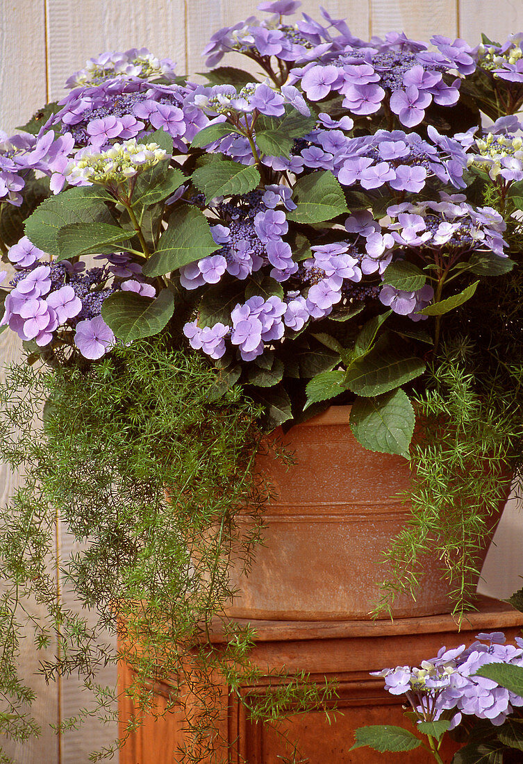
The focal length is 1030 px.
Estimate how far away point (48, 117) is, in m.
1.245
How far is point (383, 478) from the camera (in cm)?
105.9
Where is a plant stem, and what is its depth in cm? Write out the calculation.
Position in the image: (137, 228)
Endpoints: (124, 199), (148, 257)
Apparent size = sqrt((148 - 124)**2 + (257 - 199)**2) = 63 px
Physical size ~ 6.2 cm
Depth = focal length * physical size / apparent size = 1030 * 6.2 / 63 = 101.4 cm
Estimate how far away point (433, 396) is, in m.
1.018
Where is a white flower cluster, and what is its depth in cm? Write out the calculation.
Position in the image: (122, 67)
Endpoints: (67, 79), (172, 62)
Apparent size = sqrt((172 - 67)**2 + (79 - 62)**2) = 106 px
Physical size ~ 12.4 cm
Depth = focal length * physical size / apparent size = 1030 * 12.4 / 106 = 120.5 cm
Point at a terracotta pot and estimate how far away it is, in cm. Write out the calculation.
Position in the image: (332, 533)
Endpoints: (321, 619), (346, 406)
Apparent size = sqrt((346 - 321)**2 + (619 - 406)**2) = 214 px
Physical size ~ 22.1 cm
Depth = focal length * physical size / apparent size = 1030 * 22.1 / 214 = 106.4 cm
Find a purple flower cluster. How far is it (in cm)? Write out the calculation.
Position in the image: (389, 76)
Endpoints: (289, 80), (472, 71)
Apparent size = sqrt((472 - 289)**2 + (80 - 71)**2) = 183 px
Physical size ~ 19.3 cm
Depth = focal length * physical size / apparent size = 1030 * 19.3 / 183 = 108.6 cm
